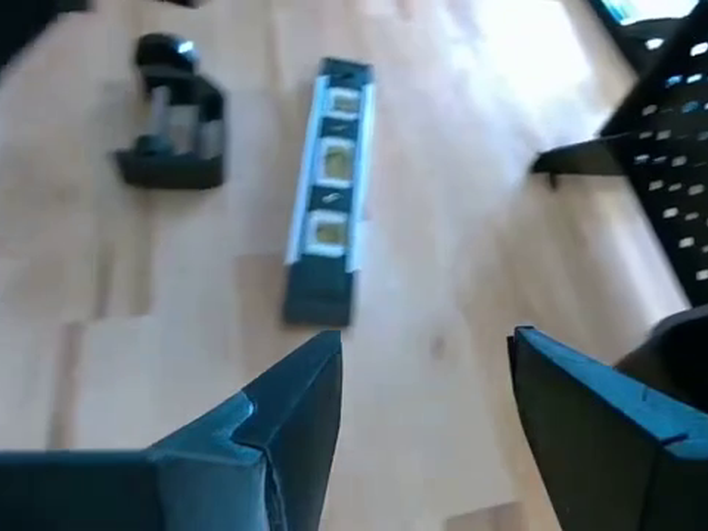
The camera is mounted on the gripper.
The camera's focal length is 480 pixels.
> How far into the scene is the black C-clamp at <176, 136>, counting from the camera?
303 mm.
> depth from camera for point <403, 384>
263 mm.
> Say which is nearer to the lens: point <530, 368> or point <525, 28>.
Point <530, 368>.
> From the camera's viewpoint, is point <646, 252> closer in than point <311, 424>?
No.
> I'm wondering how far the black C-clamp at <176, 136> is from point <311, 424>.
269 mm.
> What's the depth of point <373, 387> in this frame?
260 mm.
